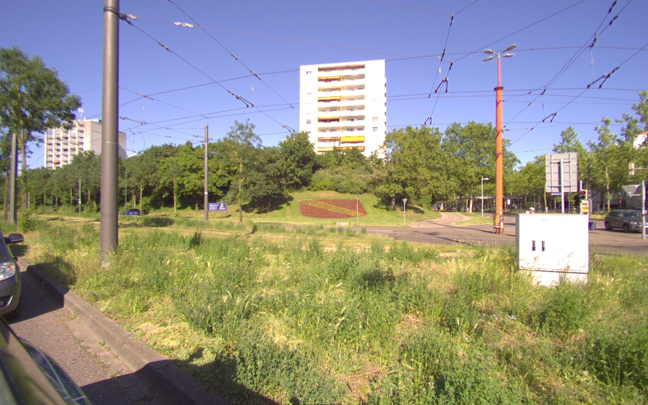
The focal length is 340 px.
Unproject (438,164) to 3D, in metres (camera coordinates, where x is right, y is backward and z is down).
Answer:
(24.70, -69.49, -7.41)

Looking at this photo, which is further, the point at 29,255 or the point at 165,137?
the point at 165,137

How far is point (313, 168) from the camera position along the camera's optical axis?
6267 cm

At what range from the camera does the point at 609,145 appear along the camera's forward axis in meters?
44.0

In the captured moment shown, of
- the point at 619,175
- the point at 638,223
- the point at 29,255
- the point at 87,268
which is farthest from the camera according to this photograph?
the point at 619,175

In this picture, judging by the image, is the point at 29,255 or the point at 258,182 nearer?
the point at 29,255

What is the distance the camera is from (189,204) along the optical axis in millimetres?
60958

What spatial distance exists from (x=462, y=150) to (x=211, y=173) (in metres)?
55.7

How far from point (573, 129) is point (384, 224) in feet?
131

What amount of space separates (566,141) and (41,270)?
214 ft

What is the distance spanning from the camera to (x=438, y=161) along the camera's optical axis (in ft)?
225

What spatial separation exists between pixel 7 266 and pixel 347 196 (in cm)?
4892

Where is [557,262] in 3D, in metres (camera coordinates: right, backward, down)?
(4.53, -6.40, 1.13)

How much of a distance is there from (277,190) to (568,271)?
129 ft

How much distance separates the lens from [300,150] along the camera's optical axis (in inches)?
2067

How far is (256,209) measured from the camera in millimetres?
49444

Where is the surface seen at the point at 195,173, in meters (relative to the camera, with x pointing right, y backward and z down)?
(-20.31, -55.55, -4.39)

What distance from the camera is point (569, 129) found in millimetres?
54032

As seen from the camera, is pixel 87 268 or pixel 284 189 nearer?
pixel 87 268

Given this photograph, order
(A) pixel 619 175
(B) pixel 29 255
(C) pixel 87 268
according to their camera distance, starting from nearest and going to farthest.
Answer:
(C) pixel 87 268, (B) pixel 29 255, (A) pixel 619 175

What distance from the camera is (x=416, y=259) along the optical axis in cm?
854

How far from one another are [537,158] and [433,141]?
20138 mm

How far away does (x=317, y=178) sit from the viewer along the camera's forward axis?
54765 mm
